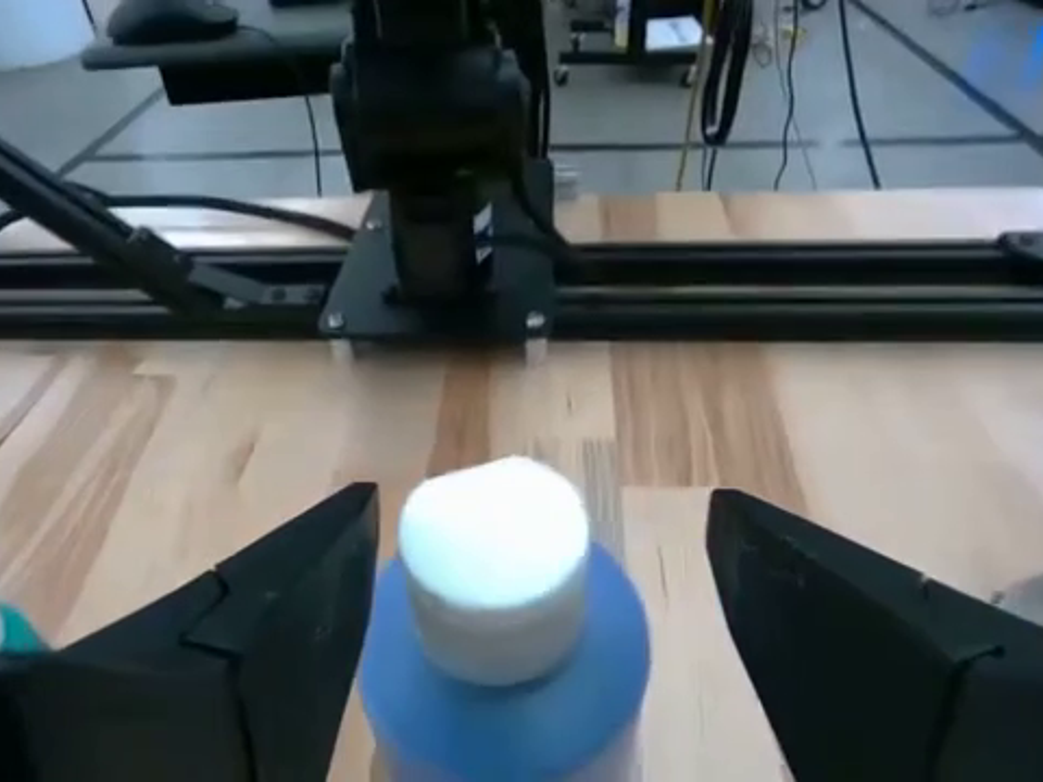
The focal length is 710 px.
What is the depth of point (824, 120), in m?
2.878
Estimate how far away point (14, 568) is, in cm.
30.4
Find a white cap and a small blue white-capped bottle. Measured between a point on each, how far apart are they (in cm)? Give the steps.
White cap: pixel (492, 524), depth ≈ 9.5 cm
Small blue white-capped bottle: pixel (507, 641), depth ≈ 9.3 cm
Difference across the image ≈ 1.5 cm
Depth difference = 9.5 - 9.3 = 0.2 cm
Total distance = √(difference across the image² + depth difference²) = √(1.5² + 0.2²) = 1.5 cm
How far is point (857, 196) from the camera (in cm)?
49.7
